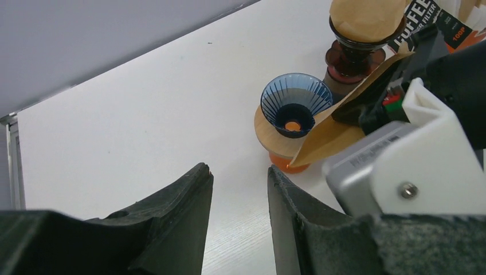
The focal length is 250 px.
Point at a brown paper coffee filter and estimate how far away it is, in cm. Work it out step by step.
Position in the image: (367, 19)
Endpoints: (332, 21), (400, 21)
Apparent size = 400 - 332 = 68 px
Real size ≈ 8.7 cm
Depth = focal length * real size / apparent size = 250 * 8.7 / 68 = 32.0 cm
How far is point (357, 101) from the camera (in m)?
0.197
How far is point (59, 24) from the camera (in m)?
0.537
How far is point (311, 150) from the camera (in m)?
0.191
